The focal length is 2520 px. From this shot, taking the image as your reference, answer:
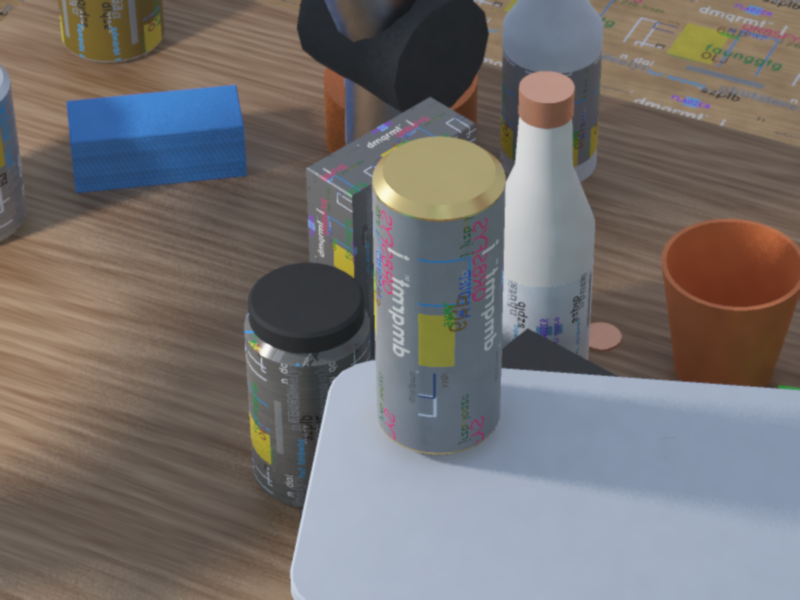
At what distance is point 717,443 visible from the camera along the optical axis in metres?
1.070

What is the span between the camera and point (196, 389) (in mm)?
1523

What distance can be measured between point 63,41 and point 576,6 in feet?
1.325

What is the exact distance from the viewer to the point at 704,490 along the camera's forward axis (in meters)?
1.048

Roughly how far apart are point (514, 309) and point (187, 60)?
0.456m

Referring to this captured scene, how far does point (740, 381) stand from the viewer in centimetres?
149.9

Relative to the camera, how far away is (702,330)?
1.472 meters

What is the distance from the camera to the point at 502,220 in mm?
1003

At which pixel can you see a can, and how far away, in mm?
(438, 293), 1003 mm

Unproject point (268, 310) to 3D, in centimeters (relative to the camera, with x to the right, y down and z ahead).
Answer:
(-7.2, 0.6, 137.2)

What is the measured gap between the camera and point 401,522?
103.5cm

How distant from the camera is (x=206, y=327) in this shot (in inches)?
61.71

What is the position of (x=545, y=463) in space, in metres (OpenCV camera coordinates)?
(0.061, 0.069, 1.062)

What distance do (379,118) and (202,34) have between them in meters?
0.316

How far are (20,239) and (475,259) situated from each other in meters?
0.697

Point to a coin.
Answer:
(603, 337)

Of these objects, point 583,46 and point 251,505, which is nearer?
point 251,505

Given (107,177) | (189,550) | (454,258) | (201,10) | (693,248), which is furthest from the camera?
(201,10)
